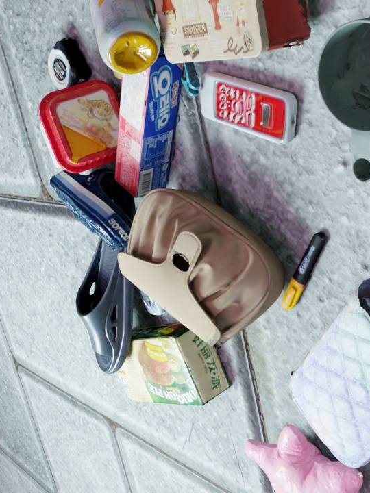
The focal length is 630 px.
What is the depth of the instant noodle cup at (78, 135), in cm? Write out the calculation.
Endpoints: (80, 83), (80, 173)
Actual size ~ 13.1 cm
Size in the image = 173 - 83 = 90 px
Depth = focal length * actual size / size in the image = 630 * 13.1 / 90 = 91.7 cm
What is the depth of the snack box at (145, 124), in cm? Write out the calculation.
Endpoints: (160, 53), (147, 193)
Actual size ~ 18.3 cm
Size in the image = sqrt((160 - 147)**2 + (193 - 53)**2) = 141 px
Depth = focal length * actual size / size in the image = 630 * 18.3 / 141 = 81.8 cm
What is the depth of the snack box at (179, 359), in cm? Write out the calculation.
Endpoints: (117, 372), (225, 372)
Actual size ~ 17.6 cm
Size in the image = 225 - 117 = 108 px
Depth = focal length * actual size / size in the image = 630 * 17.6 / 108 = 102.7 cm
